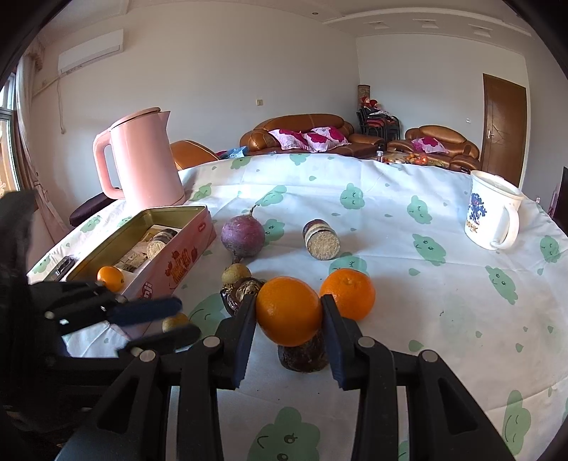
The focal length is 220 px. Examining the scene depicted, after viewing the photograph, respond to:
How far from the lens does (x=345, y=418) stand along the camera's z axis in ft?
0.342

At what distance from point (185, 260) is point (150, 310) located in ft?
0.396

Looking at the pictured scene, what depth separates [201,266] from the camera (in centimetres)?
25.6

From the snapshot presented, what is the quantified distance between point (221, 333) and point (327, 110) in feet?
13.297

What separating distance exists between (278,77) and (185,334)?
3.431 metres

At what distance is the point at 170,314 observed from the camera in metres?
0.145

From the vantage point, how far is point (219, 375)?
6.4cm

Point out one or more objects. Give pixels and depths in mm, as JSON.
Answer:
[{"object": "orange", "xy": [288, 310], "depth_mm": 102}]

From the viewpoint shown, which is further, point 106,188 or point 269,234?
point 106,188

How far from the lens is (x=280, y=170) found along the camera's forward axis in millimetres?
425

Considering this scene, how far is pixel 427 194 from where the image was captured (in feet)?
1.052

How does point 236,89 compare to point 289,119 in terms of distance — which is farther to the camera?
point 289,119

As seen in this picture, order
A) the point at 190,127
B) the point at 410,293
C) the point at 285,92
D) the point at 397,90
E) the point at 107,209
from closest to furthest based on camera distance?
the point at 410,293 < the point at 107,209 < the point at 190,127 < the point at 285,92 < the point at 397,90

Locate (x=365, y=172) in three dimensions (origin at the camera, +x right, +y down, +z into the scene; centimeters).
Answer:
(14.5, -13.2, 37.0)

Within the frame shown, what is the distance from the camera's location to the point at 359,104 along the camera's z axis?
12.068 feet

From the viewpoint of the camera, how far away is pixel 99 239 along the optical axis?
355mm

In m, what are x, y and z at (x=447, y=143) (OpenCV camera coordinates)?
(2.538, -1.599, 2.463)

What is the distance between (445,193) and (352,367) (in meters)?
0.382
